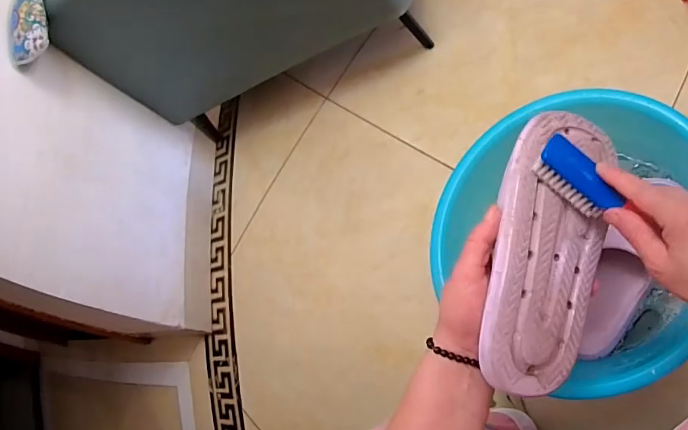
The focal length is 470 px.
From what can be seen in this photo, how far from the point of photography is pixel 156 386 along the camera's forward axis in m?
1.417

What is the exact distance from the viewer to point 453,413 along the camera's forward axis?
1.105ft

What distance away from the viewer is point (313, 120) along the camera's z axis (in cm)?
125.2

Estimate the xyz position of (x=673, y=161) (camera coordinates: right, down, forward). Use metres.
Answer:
(0.380, -0.051, 0.451)

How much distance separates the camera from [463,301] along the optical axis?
1.121 feet

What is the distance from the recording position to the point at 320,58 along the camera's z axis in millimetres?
1306

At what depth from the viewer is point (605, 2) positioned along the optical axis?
82.7 centimetres

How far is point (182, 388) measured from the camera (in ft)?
4.319

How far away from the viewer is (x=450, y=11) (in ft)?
3.546

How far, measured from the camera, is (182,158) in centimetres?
134.6
